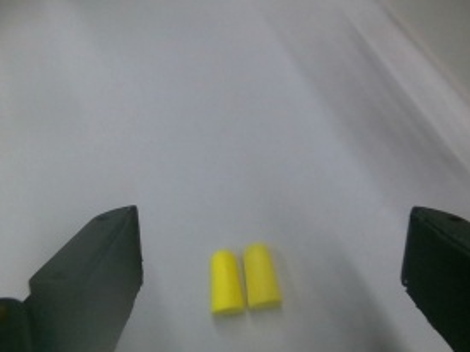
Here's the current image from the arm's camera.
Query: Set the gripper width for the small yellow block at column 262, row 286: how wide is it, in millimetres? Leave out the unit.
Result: 11
